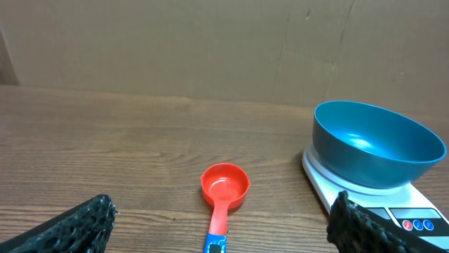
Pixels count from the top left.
Question: Looking at the image, how far left or right of the fingertips is the scale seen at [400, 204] in inches? Number only. Positive means right.
Answer: 9.4

Question: What side-to-side motion aligns the claw with the blue bowl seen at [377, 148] in inches? Number only. Count right as positive.
Answer: 10.2

Question: How far to go forward till I'm level with the scale in inches? Number only.
Answer: 6.3

